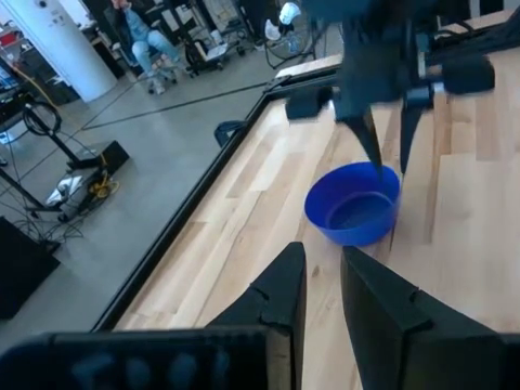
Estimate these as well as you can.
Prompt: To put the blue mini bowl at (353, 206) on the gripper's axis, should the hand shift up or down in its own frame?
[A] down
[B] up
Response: A

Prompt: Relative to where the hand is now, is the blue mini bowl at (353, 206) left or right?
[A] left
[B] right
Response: B

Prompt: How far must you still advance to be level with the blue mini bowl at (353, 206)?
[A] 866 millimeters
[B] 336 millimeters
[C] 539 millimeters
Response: B

